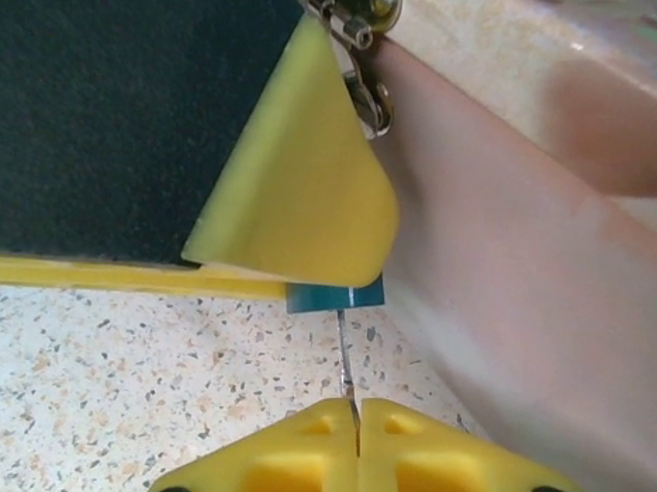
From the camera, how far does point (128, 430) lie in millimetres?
179

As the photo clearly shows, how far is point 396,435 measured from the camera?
0.077 metres

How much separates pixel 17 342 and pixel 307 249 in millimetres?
170

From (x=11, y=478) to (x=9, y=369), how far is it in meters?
0.039

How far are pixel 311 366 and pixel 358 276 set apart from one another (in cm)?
9.6

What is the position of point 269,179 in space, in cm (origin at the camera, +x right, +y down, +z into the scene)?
(-0.7, -0.8, 7.0)

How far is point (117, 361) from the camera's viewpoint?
0.193 metres

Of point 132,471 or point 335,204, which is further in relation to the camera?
point 132,471

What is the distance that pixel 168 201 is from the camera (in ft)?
0.206

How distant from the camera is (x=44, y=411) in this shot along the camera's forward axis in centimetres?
18.8

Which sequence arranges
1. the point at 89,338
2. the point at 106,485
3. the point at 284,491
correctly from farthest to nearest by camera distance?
the point at 89,338
the point at 106,485
the point at 284,491

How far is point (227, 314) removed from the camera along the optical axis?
0.644ft

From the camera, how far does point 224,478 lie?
68 millimetres

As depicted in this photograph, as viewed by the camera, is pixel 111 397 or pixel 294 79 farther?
pixel 111 397

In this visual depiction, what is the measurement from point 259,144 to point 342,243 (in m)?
0.024

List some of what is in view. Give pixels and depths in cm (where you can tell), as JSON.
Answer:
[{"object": "tiny teal squarish padlock", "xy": [335, 295], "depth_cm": 9.6}, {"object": "thin dull-metal key", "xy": [343, 366]}]

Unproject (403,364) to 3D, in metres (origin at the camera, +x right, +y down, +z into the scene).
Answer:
(0.024, 0.038, 0.176)

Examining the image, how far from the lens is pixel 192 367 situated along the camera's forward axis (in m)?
0.188
